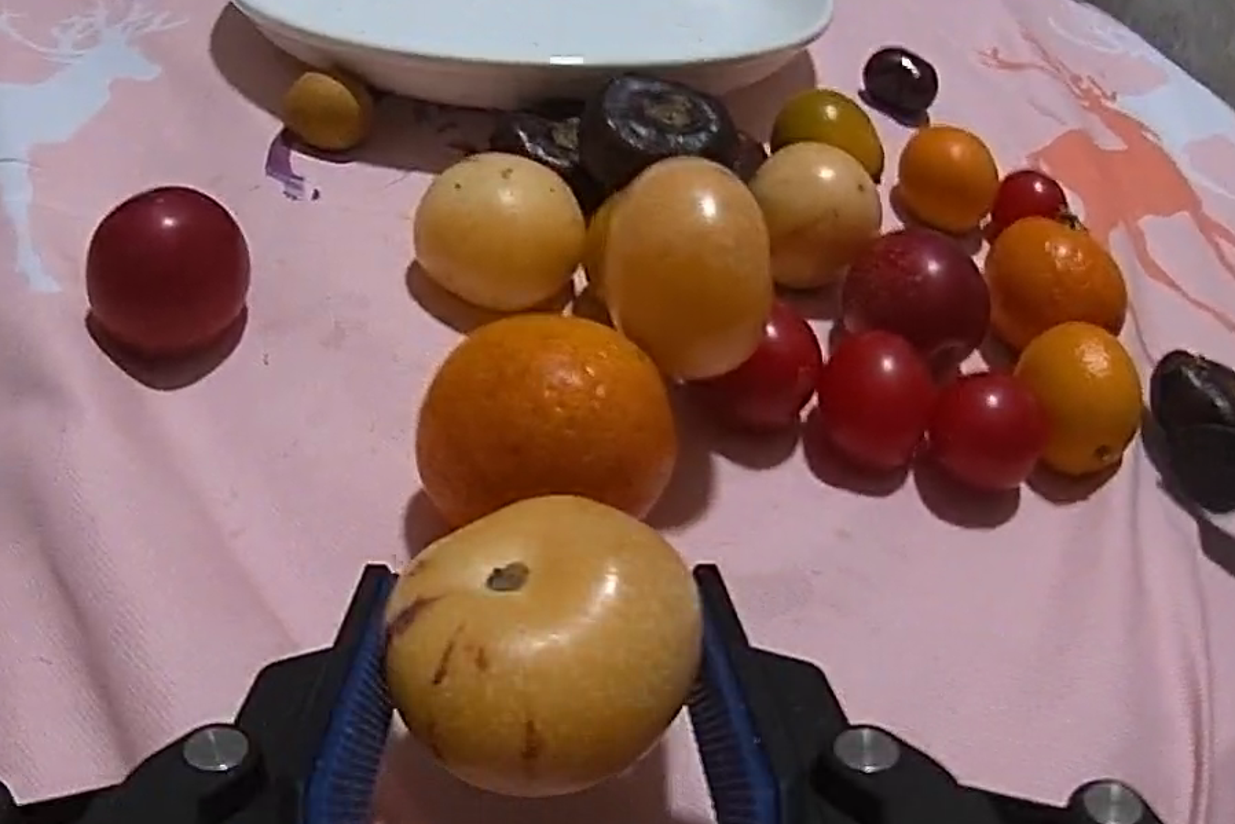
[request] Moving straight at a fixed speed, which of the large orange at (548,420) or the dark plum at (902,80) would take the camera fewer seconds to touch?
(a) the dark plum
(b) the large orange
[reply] b
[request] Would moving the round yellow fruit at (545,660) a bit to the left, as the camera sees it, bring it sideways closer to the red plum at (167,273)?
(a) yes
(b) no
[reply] a
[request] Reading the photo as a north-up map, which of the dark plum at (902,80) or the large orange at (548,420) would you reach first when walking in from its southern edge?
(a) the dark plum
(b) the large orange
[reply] b
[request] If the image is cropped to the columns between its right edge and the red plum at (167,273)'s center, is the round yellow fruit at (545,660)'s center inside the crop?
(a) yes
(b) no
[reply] a
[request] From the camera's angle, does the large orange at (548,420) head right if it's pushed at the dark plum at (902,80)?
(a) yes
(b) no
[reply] a
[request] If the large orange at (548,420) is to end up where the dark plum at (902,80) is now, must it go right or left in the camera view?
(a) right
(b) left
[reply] a
